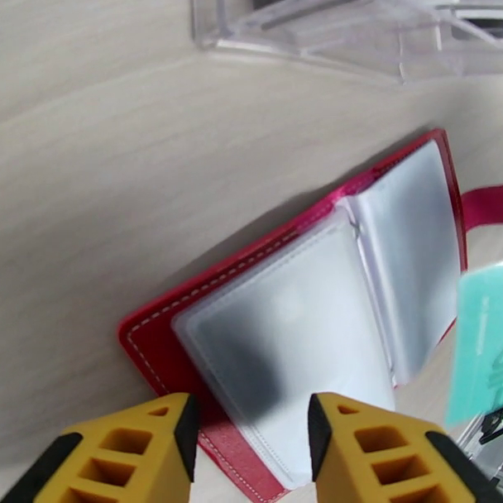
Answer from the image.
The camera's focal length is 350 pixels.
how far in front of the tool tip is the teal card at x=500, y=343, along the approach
About 1.6cm
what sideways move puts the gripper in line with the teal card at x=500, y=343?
10.1cm to the right
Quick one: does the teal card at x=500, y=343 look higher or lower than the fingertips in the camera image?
Higher
